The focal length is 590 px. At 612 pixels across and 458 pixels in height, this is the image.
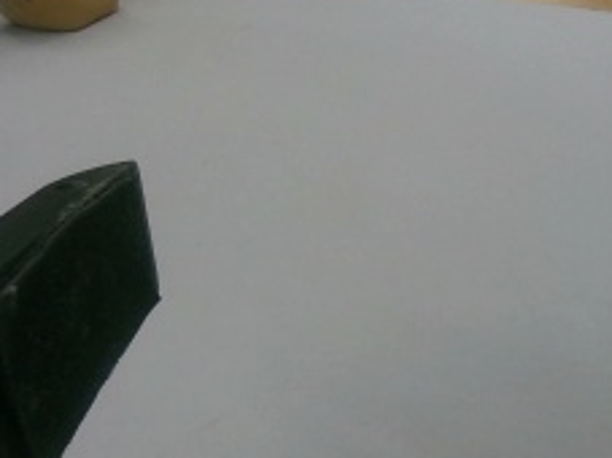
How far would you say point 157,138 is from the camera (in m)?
0.309

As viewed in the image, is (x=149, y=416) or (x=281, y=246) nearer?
(x=149, y=416)

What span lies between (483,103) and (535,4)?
0.518ft

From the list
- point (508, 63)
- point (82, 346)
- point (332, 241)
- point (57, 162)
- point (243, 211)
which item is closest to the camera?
point (82, 346)

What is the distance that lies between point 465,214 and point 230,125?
0.139 metres

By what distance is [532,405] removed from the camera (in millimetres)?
158

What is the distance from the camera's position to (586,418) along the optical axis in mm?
152

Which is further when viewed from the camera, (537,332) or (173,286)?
(173,286)

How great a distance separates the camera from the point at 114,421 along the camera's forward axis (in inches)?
7.13

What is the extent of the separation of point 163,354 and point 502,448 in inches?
4.26

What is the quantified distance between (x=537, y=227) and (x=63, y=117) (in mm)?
260

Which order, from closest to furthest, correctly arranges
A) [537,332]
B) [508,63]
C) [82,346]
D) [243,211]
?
[82,346] < [537,332] < [243,211] < [508,63]

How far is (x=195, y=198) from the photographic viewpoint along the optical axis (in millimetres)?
264

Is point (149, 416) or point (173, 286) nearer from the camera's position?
point (149, 416)

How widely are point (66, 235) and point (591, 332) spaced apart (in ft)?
0.511

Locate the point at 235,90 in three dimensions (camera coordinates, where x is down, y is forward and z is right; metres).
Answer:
(-0.080, 0.341, -0.039)

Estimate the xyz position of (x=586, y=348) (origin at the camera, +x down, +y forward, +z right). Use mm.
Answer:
(37, 169, 85)

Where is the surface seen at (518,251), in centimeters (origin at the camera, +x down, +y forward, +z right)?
(0.9, 20.6, 7.8)

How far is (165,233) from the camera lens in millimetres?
247

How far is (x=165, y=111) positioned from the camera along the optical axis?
331mm

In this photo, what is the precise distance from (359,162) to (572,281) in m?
0.112

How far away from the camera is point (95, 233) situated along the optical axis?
0.267 ft

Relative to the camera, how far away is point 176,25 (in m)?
0.436
